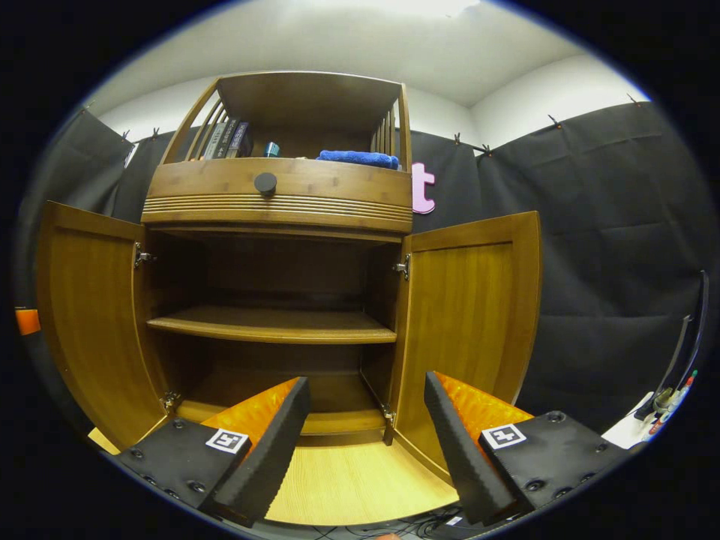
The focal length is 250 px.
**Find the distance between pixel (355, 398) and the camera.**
662 millimeters

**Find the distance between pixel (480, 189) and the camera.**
1230 millimeters

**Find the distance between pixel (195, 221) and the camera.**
365 millimeters

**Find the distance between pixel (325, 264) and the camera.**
821 millimeters

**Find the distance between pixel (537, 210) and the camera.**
875 millimeters

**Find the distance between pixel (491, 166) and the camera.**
1173 millimeters

